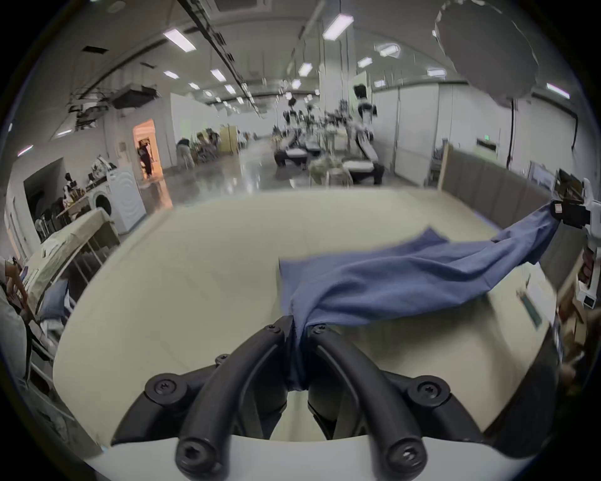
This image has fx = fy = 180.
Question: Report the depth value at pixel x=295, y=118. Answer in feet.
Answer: Close to 10.1 feet.

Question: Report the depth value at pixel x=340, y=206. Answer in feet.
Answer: Close to 2.4 feet.

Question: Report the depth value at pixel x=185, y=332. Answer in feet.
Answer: Close to 0.9 feet.

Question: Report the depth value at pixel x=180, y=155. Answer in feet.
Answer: Close to 15.9 feet.

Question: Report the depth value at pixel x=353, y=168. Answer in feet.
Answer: Close to 7.6 feet.

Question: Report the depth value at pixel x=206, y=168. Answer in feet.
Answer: Close to 15.5 feet.

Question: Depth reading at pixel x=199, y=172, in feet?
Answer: The camera is 14.2 feet from pixel x=199, y=172.

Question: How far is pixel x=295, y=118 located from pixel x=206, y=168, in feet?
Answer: I get 10.8 feet.

